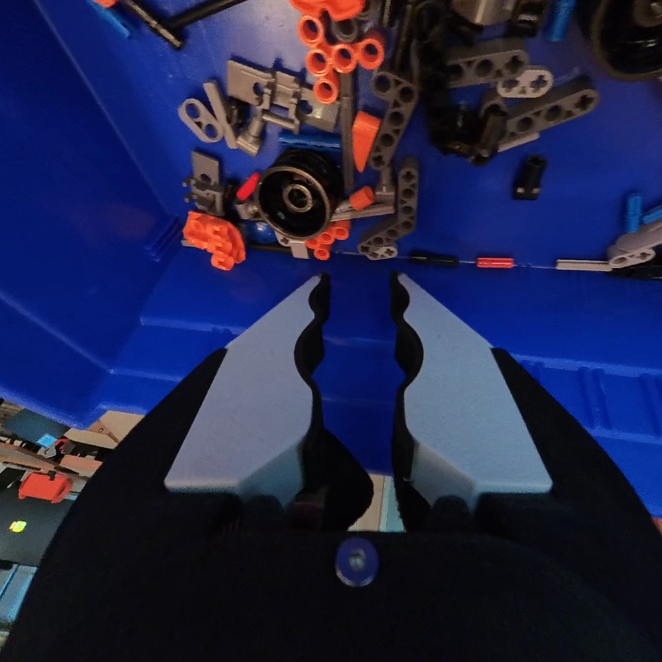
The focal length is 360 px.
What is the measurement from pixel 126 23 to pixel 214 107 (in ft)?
0.101

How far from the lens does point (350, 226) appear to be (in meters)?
0.167

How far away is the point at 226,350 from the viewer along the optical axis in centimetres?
9.6

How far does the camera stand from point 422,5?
0.079 m

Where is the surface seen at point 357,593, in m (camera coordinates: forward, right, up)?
(0.048, 0.004, -0.034)

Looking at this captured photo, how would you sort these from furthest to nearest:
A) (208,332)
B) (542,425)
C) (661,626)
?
(208,332), (542,425), (661,626)

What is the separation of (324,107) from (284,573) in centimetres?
12.9

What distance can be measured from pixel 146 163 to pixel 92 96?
0.028 m

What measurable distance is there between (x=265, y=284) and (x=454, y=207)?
0.097 metres

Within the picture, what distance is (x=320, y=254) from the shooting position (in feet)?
0.580

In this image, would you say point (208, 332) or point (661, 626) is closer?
point (661, 626)

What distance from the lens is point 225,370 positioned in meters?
0.091

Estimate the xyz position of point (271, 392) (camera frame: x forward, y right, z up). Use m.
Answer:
(0.083, -0.013, -0.014)

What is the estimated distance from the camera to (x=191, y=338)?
0.568 feet

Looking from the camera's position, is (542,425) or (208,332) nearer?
(542,425)

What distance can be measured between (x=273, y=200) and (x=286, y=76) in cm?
4.3

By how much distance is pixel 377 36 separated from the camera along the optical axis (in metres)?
0.097

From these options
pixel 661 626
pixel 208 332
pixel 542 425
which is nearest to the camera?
pixel 661 626

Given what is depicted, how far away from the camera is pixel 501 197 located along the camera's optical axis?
136 millimetres

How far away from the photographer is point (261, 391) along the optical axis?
8.4cm

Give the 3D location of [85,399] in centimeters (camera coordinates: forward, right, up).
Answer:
(16.0, -10.2, -2.8)

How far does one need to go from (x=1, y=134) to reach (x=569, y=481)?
0.570ft
